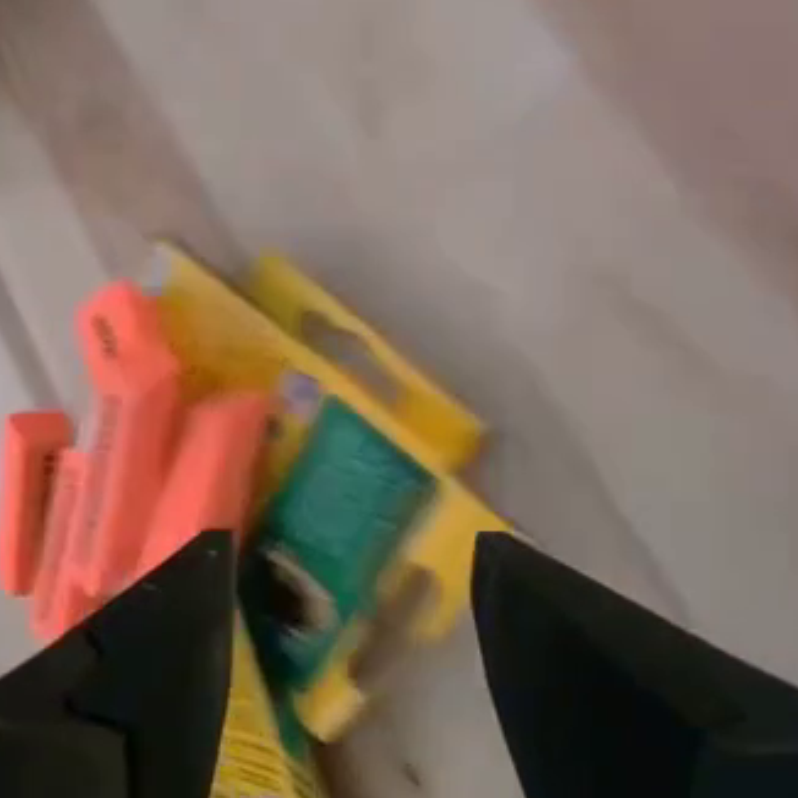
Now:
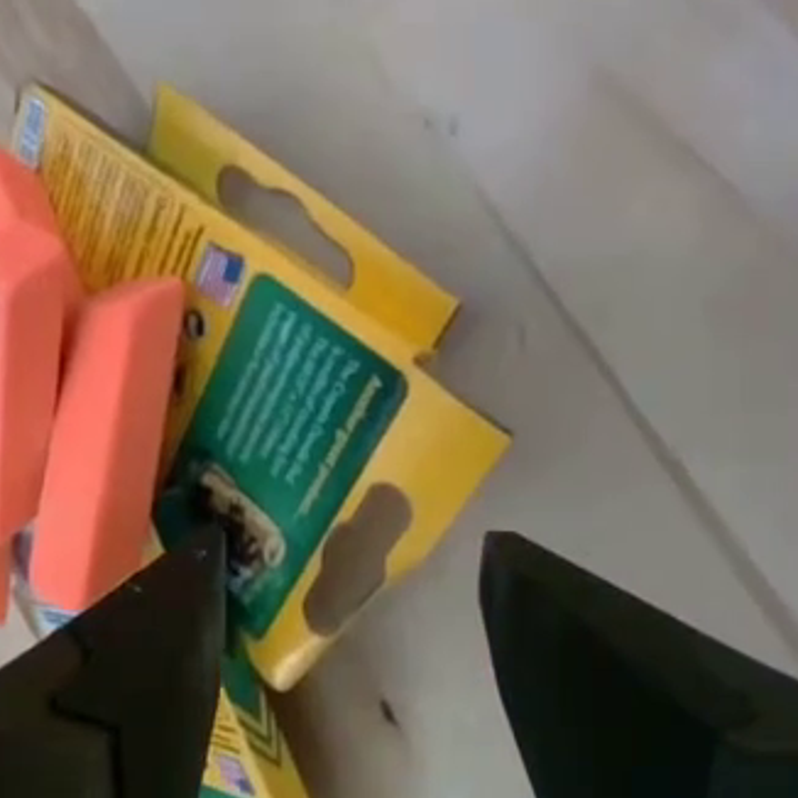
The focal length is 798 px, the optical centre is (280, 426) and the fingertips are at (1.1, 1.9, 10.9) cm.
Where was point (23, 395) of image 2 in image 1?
[134, 476]
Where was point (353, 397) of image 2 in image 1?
[397, 495]
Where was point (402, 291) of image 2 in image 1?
[442, 415]
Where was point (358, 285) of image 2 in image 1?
[407, 408]
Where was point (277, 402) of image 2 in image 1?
[336, 496]
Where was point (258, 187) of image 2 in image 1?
[333, 328]
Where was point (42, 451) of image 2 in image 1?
[143, 522]
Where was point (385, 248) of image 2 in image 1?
[431, 381]
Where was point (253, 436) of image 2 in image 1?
[314, 522]
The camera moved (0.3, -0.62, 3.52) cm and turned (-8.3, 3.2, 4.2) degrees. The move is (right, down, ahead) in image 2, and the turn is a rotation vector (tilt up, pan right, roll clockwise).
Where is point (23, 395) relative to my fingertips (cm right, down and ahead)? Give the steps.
In image 1: (134, 476)
Lens distortion: small
Corrected for the turn = (134, 476) rotated by (8.3, -3.2, -4.2) degrees = (87, 373)
Shift in x = 87 - 23 = 64 px
Pixels from centre = 87 - 280 = -193 px
Depth = (focal length · move right - pixels from centre · move ahead) / shift = (798 · 0.3 - (-193) · 3.52) / 64 = (239.4 - (-679.36)) / 64 = 918.76 / 64 = 14.4 cm
Right of the camera = (x - centre x) · depth / focal length = (23 - 280) · 14.4 / 798 = -4.6 cm
Down from the camera = (y - centre y) · depth / focal length = (395 - 426) · 14.4 / 798 = -0.6 cm
From the fingertips = (right, down, depth) - fingertips = (-4.6, -0.6, 14.4) - (1.1, 1.9, 10.9) = (-5.7, -2.5, 3.5) cm
Is that point where the fingertips would close? no
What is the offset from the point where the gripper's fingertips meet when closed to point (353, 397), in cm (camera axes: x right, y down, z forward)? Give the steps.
In image 1: (397, 495)
Lens distortion: small
Corrected for the turn = (397, 495) rotated by (8.3, -3.2, -4.2) degrees = (352, 372)
Shift in y = 372 - 397 = -25 px
Pixels from centre = 372 - 426 = -54 px
Depth = (focal length · move down - pixels from centre · move ahead) / shift = (798 · (-0.62) - (-54) · 3.52) / (-25) = (-494.76 - (-190.08)) / (-25) = -304.68 / (-25) = 12.2 cm
Right of the camera = (x - centre x) · depth / focal length = (353 - 280) · 12.2 / 798 = 1.1 cm
Down from the camera = (y - centre y) · depth / focal length = (397 - 426) · 12.2 / 798 = -0.4 cm
From the fingertips = (right, down, depth) - fingertips = (1.1, -0.4, 12.2) - (1.1, 1.9, 10.9) = (0.0, -2.3, 1.3) cm
Is that point where the fingertips would close? no
